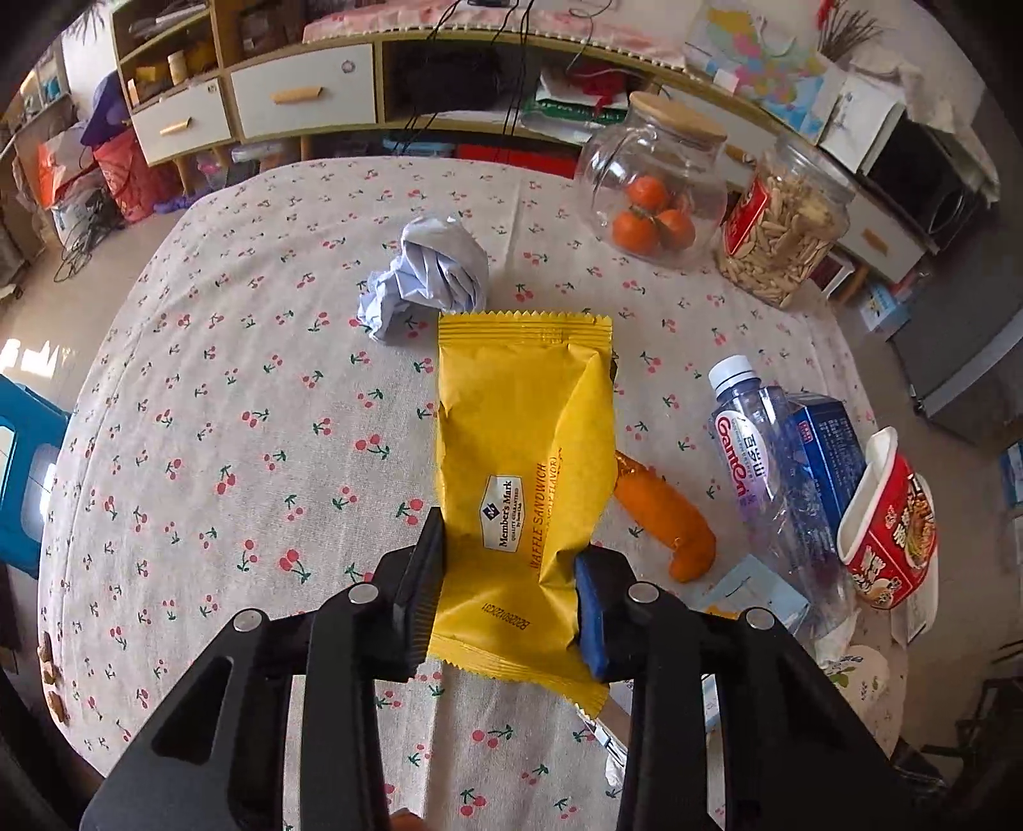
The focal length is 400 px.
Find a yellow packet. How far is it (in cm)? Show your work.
Position in the image: (527, 472)
Edges: (441, 510), (600, 514)
Size in pixels = √((600 - 441)² + (514 - 510)²) = 159 px
Real size ≈ 4.4 cm
Distance = focal length · real size / size in pixels = 400 · 4.4 / 159 = 11.1 cm
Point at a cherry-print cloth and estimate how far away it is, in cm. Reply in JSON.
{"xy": [247, 454], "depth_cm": 19.1}
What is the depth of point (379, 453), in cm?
20.1
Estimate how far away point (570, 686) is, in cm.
9.0
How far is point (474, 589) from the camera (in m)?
0.107
